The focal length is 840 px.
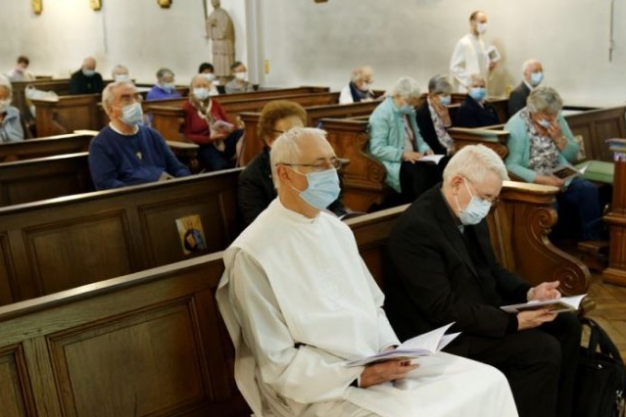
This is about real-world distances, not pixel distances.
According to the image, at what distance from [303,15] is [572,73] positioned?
427 cm

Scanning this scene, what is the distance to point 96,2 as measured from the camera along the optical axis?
1534 centimetres

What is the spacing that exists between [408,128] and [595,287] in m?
1.85

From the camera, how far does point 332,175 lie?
2574 mm

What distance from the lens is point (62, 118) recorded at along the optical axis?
959cm

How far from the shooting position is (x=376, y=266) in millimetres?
3378

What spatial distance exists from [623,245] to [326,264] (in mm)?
3468

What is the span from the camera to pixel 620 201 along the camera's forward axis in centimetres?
543

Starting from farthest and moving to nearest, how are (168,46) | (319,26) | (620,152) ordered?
(168,46) > (319,26) > (620,152)

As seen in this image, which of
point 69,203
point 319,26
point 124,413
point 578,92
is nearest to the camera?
point 124,413

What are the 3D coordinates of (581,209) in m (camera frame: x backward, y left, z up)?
(-5.94, -1.91, -0.01)

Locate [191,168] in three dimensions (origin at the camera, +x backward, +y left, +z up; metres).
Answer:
(-5.95, 0.85, 0.28)

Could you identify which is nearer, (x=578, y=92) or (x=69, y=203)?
(x=69, y=203)

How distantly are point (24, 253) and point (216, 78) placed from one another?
853cm

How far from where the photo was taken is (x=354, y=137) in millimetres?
6852

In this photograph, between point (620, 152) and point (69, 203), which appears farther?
point (620, 152)

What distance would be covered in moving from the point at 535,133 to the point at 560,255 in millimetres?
1999

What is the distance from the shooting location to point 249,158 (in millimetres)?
6967

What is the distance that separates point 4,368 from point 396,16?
30.9 ft

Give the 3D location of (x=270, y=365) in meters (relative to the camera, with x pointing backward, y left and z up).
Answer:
(-2.43, 0.12, -0.46)

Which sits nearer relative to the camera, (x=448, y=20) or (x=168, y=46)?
(x=448, y=20)

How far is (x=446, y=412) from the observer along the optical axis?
2.36 m

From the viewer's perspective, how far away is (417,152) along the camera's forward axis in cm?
631
